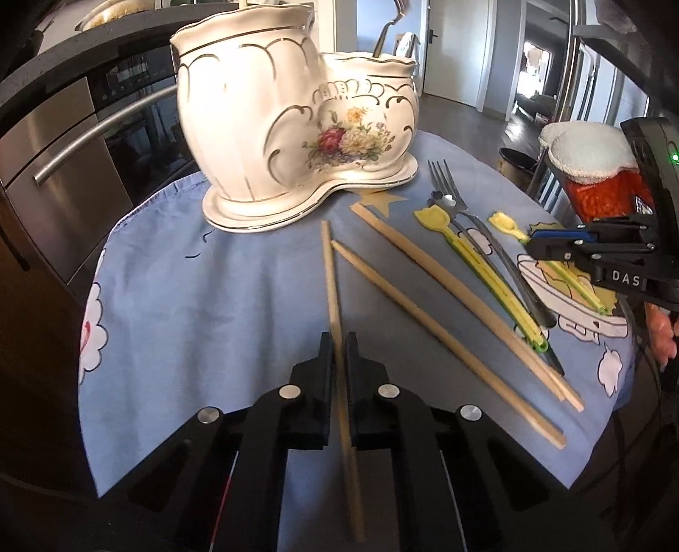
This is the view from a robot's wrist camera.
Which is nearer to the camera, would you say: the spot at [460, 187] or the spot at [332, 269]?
spot at [332, 269]
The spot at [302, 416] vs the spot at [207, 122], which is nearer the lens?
spot at [302, 416]
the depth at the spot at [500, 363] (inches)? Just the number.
4.6
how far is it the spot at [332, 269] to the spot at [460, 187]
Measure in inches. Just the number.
6.5
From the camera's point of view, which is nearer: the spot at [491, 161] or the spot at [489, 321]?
spot at [489, 321]
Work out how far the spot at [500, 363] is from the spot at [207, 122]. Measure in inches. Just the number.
8.0
